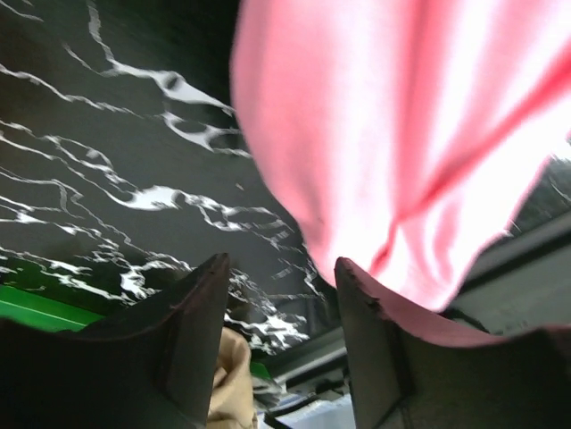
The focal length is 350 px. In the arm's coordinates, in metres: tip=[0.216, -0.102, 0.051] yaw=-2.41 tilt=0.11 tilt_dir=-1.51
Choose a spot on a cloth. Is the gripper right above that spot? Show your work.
Cloth: at (403, 122)
Going straight down, the gripper lands at: (277, 198)
Gap right in the picture: about 0.048 m
Gap up in the picture: about 0.051 m
Picture right, in the arm's axes = (cos(yaw), sin(yaw)) = (cos(-2.41), sin(-2.41)) = (-0.744, -0.668)
Picture up, in the arm's axes = (-sin(yaw), cos(yaw)) = (0.668, -0.744)
Move = gap right * picture right + gap up * picture up = 0.048 * (-0.744, -0.668) + 0.051 * (0.668, -0.744) = (-0.002, -0.070) m
Goal = tip + move = (0.216, -0.102) + (-0.002, -0.070) = (0.214, -0.172) m
Distance to move = sqrt((-0.002)^2 + (-0.070)^2) = 0.070 m
Lined up (within 0.02 m)? 0.070 >= 0.02, so no
